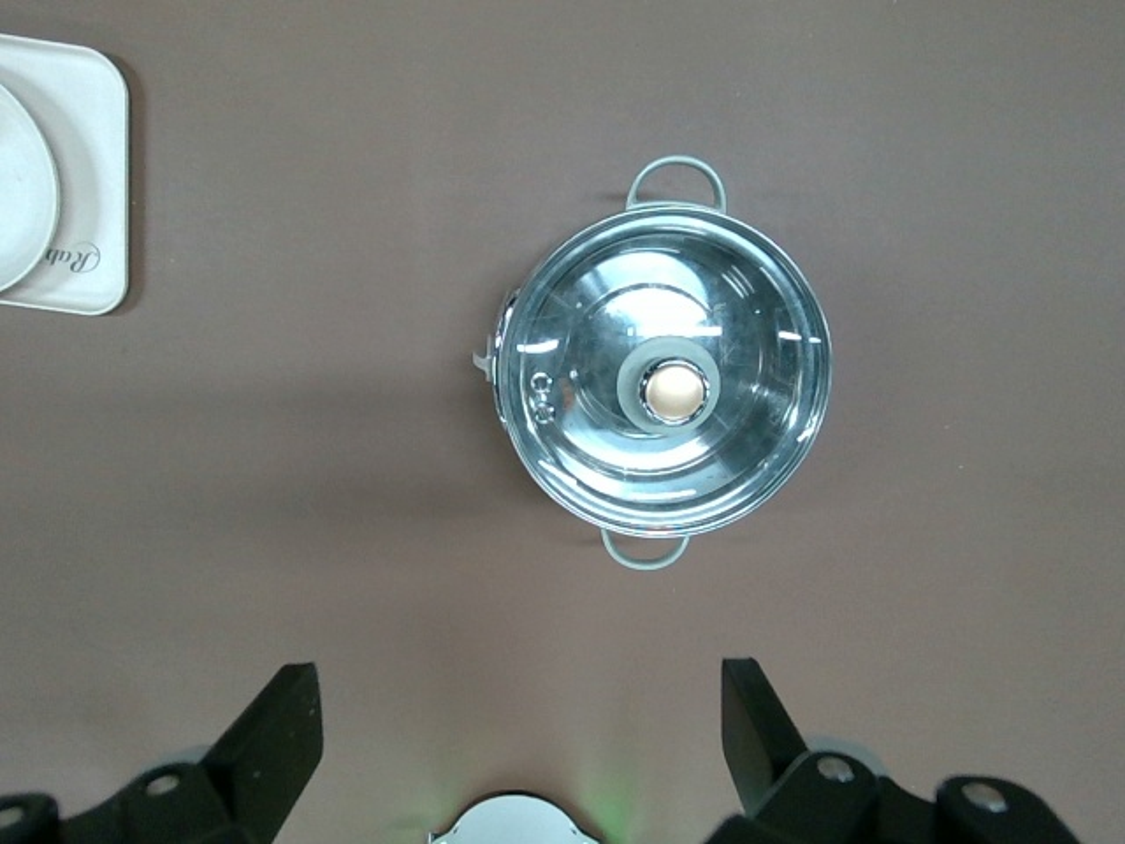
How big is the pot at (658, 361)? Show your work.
Physical span ≈ 24.4 cm
Opposite edges: (540, 486), (788, 257)
Span in pixels = sqrt((788 - 540)^2 + (486 - 257)^2) = 338 px
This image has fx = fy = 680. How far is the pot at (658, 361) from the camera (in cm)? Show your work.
Distance = focal length * physical span / span in pixels = 680 * 24.4 / 338 = 49.1 cm
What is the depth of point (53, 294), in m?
0.598
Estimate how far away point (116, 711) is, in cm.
69.4
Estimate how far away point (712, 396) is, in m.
0.447
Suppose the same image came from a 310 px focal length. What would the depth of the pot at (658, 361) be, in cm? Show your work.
Distance = focal length * physical span / span in pixels = 310 * 24.4 / 338 = 22.4 cm
